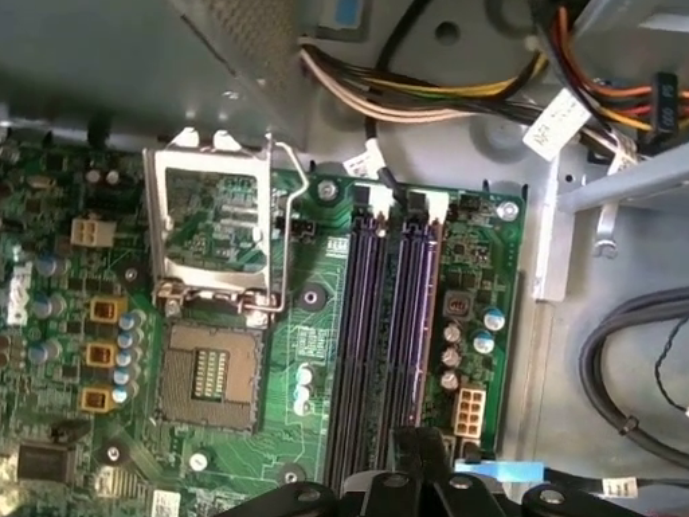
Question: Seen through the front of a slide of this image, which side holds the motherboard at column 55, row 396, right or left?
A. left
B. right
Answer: A

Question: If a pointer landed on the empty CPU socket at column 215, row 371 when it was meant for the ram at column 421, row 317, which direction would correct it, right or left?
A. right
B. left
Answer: A

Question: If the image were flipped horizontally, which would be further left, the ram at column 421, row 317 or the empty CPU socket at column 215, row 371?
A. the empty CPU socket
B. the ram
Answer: B

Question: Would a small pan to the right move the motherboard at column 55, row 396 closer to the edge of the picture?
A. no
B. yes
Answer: B

